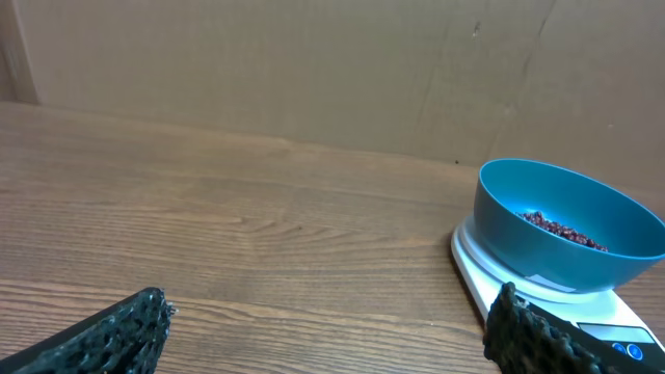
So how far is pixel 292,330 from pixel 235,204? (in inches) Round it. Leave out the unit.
8
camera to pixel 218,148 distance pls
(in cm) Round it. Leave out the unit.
54
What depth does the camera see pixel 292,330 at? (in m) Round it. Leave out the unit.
0.28
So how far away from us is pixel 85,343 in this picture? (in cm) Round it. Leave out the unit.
7
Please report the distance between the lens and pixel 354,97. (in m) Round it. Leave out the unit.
0.58
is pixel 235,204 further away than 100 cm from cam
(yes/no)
No
